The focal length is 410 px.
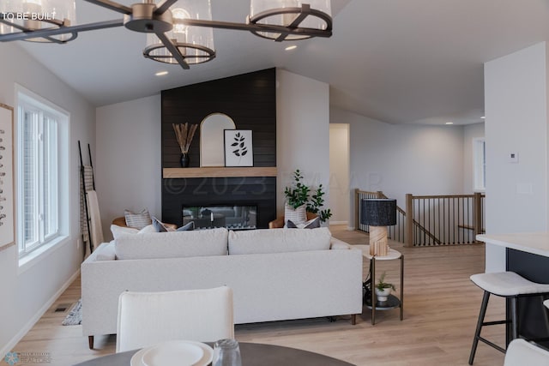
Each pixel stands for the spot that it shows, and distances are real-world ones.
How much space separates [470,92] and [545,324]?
450 cm

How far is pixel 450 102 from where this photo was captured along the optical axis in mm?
7117

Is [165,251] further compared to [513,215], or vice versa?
[513,215]

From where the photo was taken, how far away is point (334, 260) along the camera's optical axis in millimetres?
3547

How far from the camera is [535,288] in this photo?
8.33 feet

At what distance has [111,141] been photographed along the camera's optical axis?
7133 mm

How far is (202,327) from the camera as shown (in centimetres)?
162

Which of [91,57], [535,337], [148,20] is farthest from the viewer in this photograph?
[91,57]

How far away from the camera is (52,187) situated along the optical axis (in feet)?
15.9

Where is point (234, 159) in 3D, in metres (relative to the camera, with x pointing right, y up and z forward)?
(-0.69, 0.40, 7.07)

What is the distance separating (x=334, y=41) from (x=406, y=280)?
3.32 m

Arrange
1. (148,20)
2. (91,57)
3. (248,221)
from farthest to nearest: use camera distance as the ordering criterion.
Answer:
(248,221) > (91,57) > (148,20)

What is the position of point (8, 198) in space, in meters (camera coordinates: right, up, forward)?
(-2.08, -0.12, 3.18)

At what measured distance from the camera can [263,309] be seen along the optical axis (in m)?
3.45

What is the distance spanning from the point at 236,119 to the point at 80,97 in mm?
2469

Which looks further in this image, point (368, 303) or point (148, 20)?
point (368, 303)

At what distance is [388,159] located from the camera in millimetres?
9828

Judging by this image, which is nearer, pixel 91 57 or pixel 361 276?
pixel 361 276

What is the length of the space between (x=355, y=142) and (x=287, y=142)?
273cm

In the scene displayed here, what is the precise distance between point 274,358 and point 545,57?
14.3 feet

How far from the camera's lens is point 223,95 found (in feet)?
23.1

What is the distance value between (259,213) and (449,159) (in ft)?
18.5

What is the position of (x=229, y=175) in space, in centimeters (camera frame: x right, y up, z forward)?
(-77, 13, 697)
